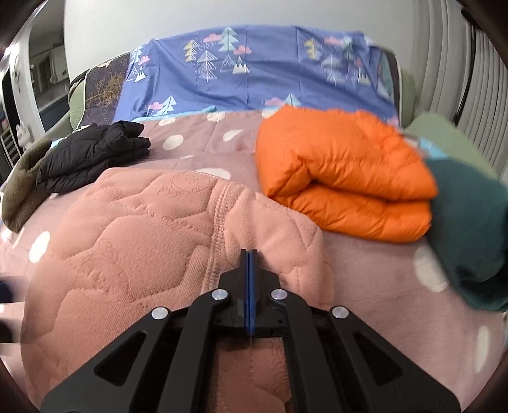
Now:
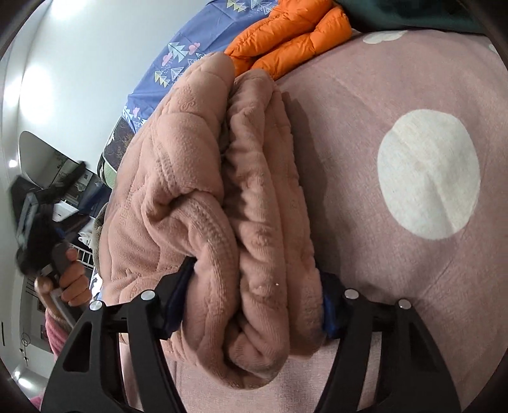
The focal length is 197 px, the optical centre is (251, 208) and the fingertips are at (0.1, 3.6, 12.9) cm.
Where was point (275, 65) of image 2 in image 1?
[335, 219]
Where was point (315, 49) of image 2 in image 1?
[380, 236]
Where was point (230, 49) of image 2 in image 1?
[311, 155]
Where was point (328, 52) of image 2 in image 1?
[383, 246]
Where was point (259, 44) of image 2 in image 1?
[344, 181]
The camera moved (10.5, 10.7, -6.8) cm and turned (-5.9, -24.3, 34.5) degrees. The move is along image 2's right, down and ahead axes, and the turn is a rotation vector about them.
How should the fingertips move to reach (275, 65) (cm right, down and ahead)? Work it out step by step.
Match in image 1: (335, 219)
Lens distortion: large, but it has little effect on this depth
Corrected for the turn = (335, 219) rotated by (5.9, 24.3, -34.5) degrees = (441, 102)
Disparity in x = 441 - 275 = 166 px
Pixels from centre = 441 - 251 = 190 px
Depth = (focal length * move right - pixels from centre * move ahead) / disparity = (197 * 10.5 - 190 * (-6.8)) / 166 = (2068.5 - (-1292)) / 166 = 3360.5 / 166 = 20.2 cm
Right of the camera ~ 3.0 cm
Down from the camera ~ -18.3 cm
From the fingertips = (right, down, depth) - fingertips = (3.0, -18.3, 20.2) - (0.1, 3.6, 12.9) = (2.9, -21.9, 7.3) cm
Is that point where the fingertips would close? no
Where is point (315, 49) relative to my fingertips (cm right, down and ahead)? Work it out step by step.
Match in image 1: (380, 236)
Lens distortion: large, but it has little effect on this depth
Corrected for the turn = (380, 236) rotated by (5.9, 24.3, -34.5) degrees = (538, 70)
Disparity in x = 538 - 315 = 223 px
Pixels from centre = 538 - 251 = 287 px
Depth = (focal length * move right - pixels from centre * move ahead) / disparity = (197 * 10.5 - 287 * (-6.8)) / 223 = (2068.5 - (-1951.6)) / 223 = 4020.1 / 223 = 18.0 cm
Right of the camera ~ 8.2 cm
Down from the camera ~ -20.4 cm
From the fingertips = (right, down, depth) - fingertips = (8.2, -20.4, 18.0) - (0.1, 3.6, 12.9) = (8.1, -24.0, 5.1) cm
Is that point where the fingertips would close? no
